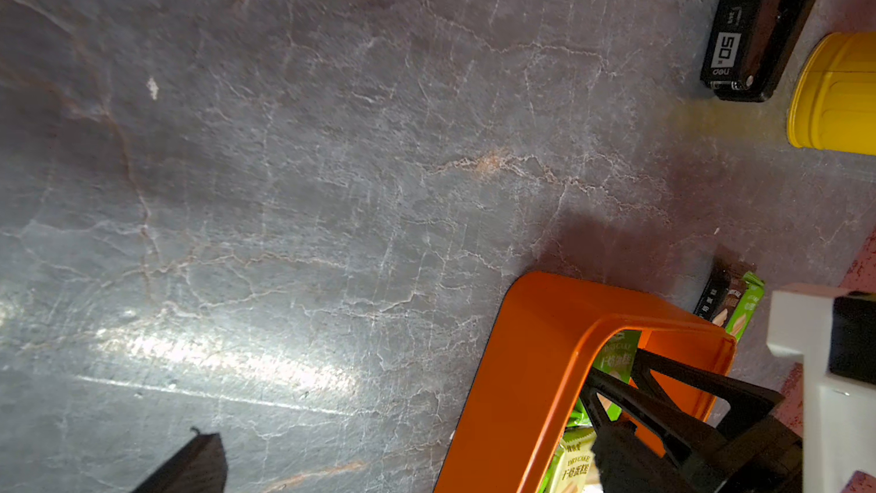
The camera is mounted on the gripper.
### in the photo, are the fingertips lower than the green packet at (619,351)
Yes

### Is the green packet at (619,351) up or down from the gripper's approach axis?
down

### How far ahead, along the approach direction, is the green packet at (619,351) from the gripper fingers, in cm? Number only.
14.2

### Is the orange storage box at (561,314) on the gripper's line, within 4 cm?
No

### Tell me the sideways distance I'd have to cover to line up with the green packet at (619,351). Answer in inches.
right: 5.6

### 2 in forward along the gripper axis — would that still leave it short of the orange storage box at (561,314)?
Yes

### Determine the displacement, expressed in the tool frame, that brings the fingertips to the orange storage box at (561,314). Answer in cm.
right: 7.8, then down: 4.2, then forward: 10.2

